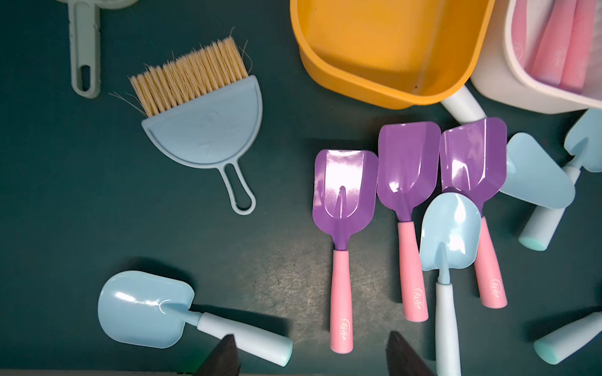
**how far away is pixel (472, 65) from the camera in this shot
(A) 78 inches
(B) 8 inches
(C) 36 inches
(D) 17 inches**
B

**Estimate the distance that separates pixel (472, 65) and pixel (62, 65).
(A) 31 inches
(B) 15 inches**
B

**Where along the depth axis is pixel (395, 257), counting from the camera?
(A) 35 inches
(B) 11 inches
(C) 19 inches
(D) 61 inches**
B

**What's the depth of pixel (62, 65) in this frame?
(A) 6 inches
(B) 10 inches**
B

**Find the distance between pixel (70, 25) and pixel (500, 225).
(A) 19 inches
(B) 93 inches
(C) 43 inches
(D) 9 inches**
A

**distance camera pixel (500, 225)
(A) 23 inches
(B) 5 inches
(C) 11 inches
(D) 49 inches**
C

